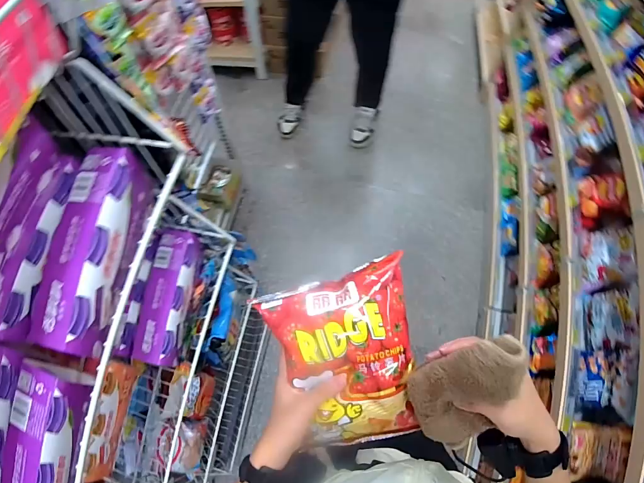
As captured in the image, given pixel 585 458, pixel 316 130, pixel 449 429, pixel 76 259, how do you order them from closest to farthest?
pixel 449 429 < pixel 76 259 < pixel 585 458 < pixel 316 130

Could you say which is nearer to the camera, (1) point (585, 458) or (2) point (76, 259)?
(2) point (76, 259)

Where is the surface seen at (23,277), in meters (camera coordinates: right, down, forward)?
(-0.379, 0.034, 0.383)

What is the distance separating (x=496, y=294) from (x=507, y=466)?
1.071 metres

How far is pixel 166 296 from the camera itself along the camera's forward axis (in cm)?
66.8

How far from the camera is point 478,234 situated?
5.156 feet

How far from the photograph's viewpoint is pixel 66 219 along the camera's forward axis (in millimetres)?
406

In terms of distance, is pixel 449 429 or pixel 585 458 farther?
pixel 585 458

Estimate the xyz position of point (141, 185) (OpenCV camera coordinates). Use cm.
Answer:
(-24.6, -8.2, 48.6)

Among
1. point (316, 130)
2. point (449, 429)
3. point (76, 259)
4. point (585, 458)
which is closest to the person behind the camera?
point (449, 429)

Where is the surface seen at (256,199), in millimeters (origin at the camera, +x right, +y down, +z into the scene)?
(-293, -192, 1716)

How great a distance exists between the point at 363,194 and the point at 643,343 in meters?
1.325

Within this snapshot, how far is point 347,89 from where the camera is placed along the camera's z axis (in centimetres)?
176.1

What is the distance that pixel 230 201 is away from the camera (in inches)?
58.91

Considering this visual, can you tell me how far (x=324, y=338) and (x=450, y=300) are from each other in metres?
1.224

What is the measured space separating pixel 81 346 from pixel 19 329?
116 mm

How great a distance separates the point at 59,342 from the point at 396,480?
0.395 meters

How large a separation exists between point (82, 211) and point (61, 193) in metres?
0.063

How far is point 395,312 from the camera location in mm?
366

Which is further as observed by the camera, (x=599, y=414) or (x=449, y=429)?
(x=599, y=414)

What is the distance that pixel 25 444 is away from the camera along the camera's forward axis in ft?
0.977

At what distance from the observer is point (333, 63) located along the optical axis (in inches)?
72.32

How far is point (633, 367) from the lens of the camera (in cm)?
56.4
